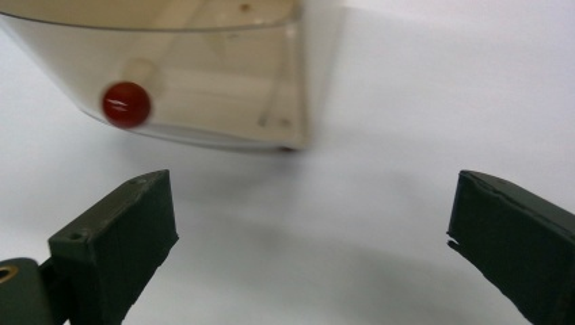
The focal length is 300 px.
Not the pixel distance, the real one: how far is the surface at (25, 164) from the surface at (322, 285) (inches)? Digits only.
7.4
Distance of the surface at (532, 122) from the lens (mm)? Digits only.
158
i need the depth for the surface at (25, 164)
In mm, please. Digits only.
177
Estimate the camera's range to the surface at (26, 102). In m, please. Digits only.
0.209
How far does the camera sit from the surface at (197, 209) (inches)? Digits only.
5.9
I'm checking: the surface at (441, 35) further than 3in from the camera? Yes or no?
Yes.
